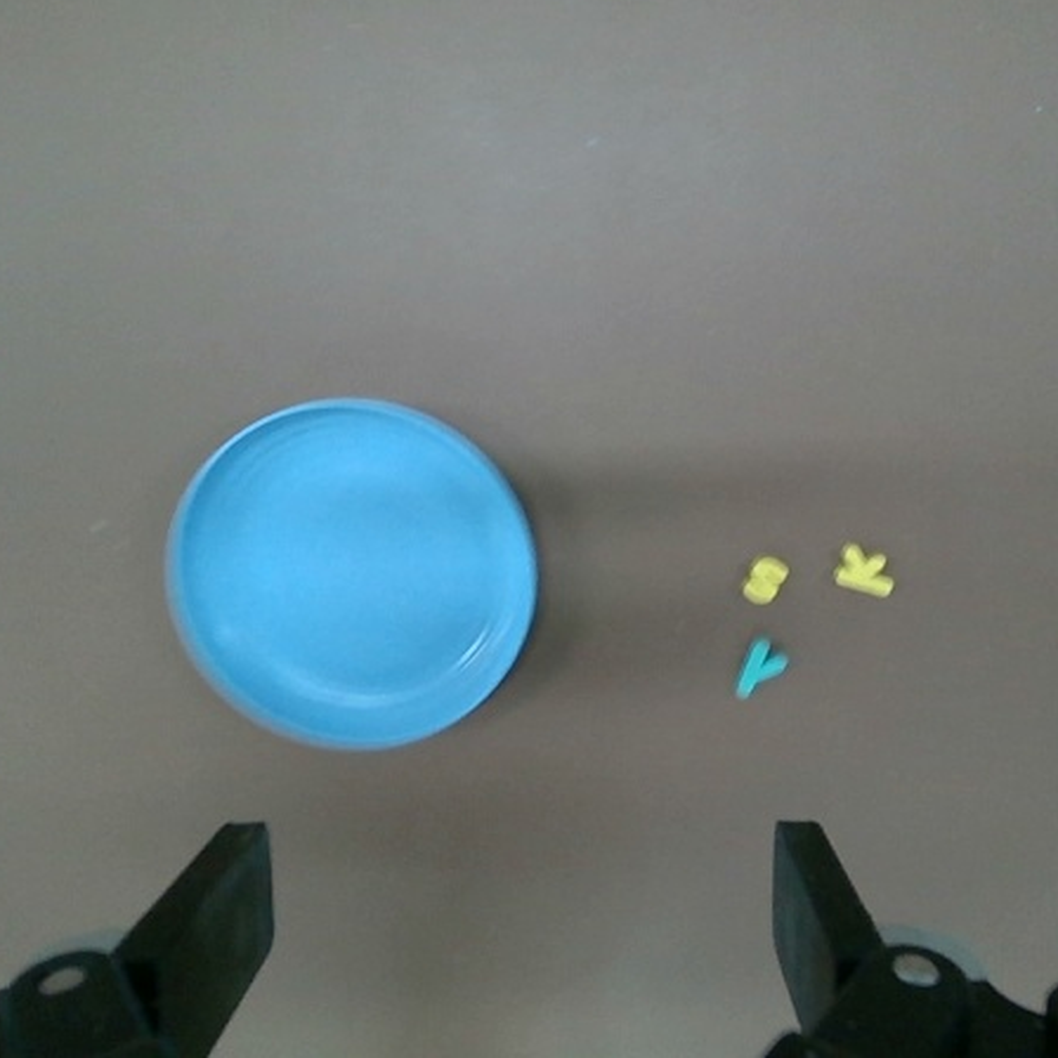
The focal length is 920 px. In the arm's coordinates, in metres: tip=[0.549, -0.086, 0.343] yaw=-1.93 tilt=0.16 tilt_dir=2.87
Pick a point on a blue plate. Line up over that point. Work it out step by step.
Blue plate: at (353, 575)
Where the gripper would land: (552, 454)
Gap right in the image ≈ -0.114 m
Gap up in the image ≈ -0.065 m
Image right, in the arm's axes = (cos(yaw), sin(yaw)) = (cos(-1.93), sin(-1.93)) = (-0.352, -0.936)
Image up, in the arm's axes = (-sin(yaw), cos(yaw)) = (0.936, -0.352)
Move = gap right · image right + gap up · image up = -0.114 · (-0.352, -0.936) + (-0.065) · (0.936, -0.352) = (-0.021, 0.130) m
Goal = tip + move = (0.549, -0.086) + (-0.021, 0.130) = (0.528, 0.044) m
Distance to move = √((-0.021)² + 0.130²) = 0.132 m
Lined up before moving (within 0.02 m)? 0.132 ≥ 0.02, so no
